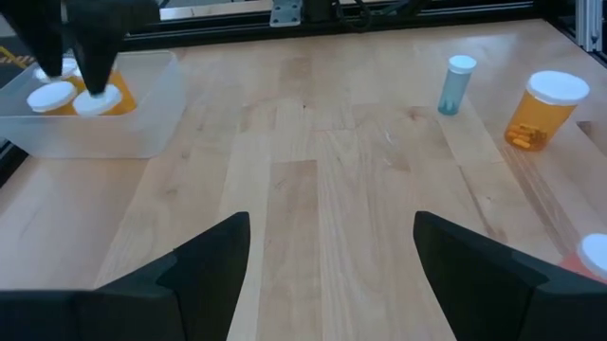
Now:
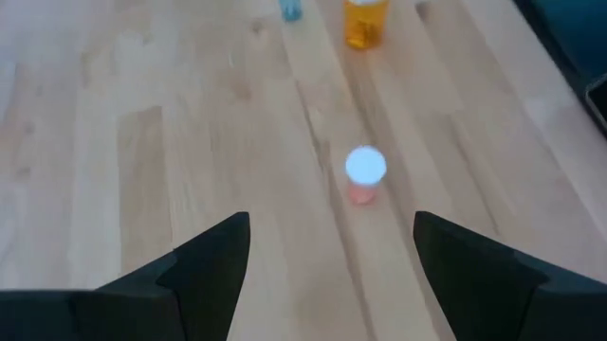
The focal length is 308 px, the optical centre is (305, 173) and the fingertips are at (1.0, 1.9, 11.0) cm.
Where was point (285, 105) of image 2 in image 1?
[449, 186]
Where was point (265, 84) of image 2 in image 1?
[424, 163]
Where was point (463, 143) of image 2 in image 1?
out of view
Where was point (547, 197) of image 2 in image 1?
out of view
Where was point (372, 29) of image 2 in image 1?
[537, 135]
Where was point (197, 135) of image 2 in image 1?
[353, 193]
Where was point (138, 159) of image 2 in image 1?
[290, 202]
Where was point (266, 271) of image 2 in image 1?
out of view
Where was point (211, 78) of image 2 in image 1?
[369, 146]
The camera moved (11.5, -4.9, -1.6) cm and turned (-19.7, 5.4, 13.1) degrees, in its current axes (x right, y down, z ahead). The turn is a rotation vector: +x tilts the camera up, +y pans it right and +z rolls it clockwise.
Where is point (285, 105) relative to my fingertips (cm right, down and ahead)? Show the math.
Same point in image 1: (449, 186)
Lens distortion: small
Without the rotation = (449, 186) rotated by (19.7, -5.4, -13.1) degrees = (410, 48)
Parallax in x = 410 - 285 = 125 px
Pixels from centre = 410 - 305 = 105 px
Depth = (focal length * move right - pixels from centre * move ahead) / parallax = (308 * 11.5 - 105 * (-1.6)) / 125 = (3542 - (-168)) / 125 = 3710 / 125 = 29.7 cm
Right of the camera = (x - centre x) * depth / focal length = (285 - 305) * 29.7 / 308 = -1.9 cm
Down from the camera = (y - centre y) * depth / focal length = (105 - 173) * 29.7 / 308 = -6.6 cm
Offset = (right, down, depth) - fingertips = (-1.9, -6.6, 29.7) - (1.0, 1.9, 11.0) = (-2.9, -8.5, 18.7) cm
Would the fingertips close on that exact spot? no
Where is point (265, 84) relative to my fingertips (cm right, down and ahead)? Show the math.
Same point in image 1: (424, 163)
Lens distortion: small
Without the rotation = (424, 163) rotated by (19.7, -5.4, -13.1) degrees = (382, 28)
Parallax in x = 382 - 265 = 117 px
Pixels from centre = 382 - 305 = 77 px
Depth = (focal length * move right - pixels from centre * move ahead) / parallax = (308 * 11.5 - 77 * (-1.6)) / 117 = (3542 - (-123.2)) / 117 = 3665.2 / 117 = 31.3 cm
Right of the camera = (x - centre x) * depth / focal length = (265 - 305) * 31.3 / 308 = -4.1 cm
Down from the camera = (y - centre y) * depth / focal length = (84 - 173) * 31.3 / 308 = -9.0 cm
Offset = (right, down, depth) - fingertips = (-4.1, -9.0, 31.3) - (1.0, 1.9, 11.0) = (-5.1, -10.9, 20.3) cm
Would the fingertips close on that exact spot? no
